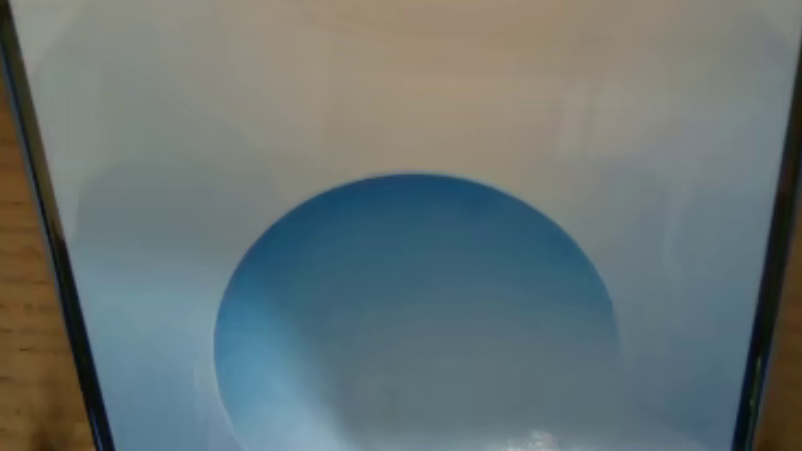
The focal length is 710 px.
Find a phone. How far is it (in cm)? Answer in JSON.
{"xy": [415, 107], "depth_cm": 6.6}
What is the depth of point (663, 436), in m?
0.080
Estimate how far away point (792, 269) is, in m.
0.081
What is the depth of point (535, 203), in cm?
6.9
